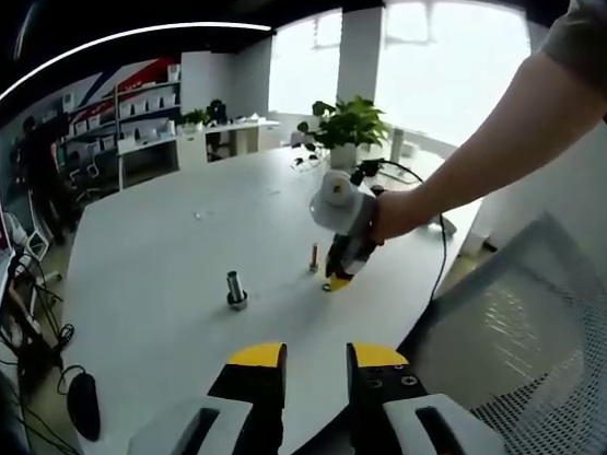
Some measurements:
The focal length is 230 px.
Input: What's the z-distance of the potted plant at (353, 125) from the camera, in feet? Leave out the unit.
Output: 3.1
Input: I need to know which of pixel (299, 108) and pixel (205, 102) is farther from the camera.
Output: pixel (205, 102)
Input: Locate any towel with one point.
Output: No towel visible.
